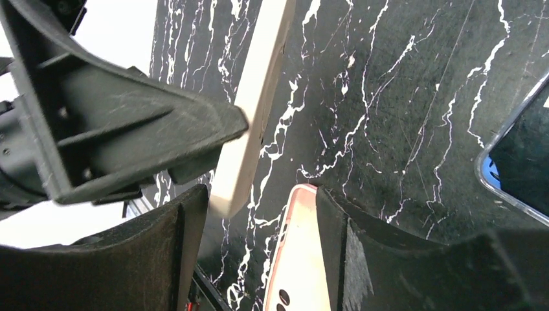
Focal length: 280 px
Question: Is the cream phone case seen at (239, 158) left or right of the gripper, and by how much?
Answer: 0.9 cm left

